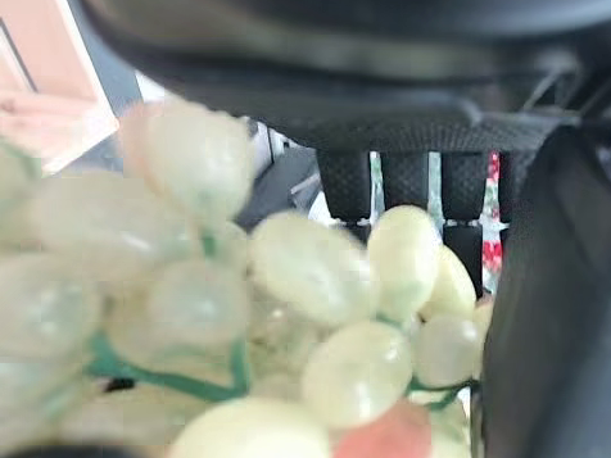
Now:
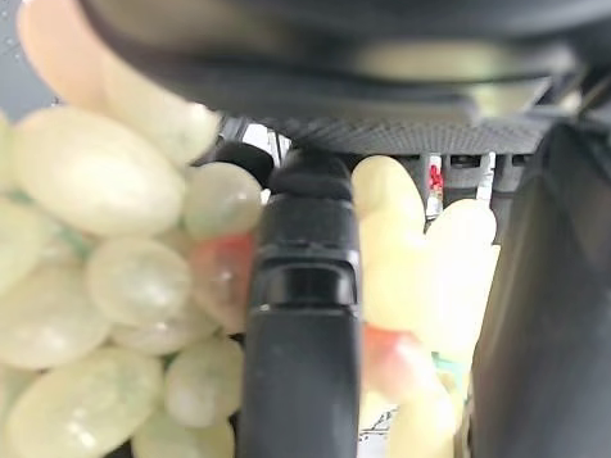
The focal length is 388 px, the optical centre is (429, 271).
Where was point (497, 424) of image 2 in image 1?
on the gripper
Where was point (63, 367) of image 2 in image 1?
out of view
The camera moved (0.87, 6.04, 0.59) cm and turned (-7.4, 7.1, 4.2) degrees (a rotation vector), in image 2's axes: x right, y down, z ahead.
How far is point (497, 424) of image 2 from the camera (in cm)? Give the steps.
Match in image 1: it moves with the camera, so can't triangulate
Depth ≈ 7.8 cm
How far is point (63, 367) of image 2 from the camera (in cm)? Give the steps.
Match in image 1: out of view, so can't triangulate
Depth ≈ 8.9 cm
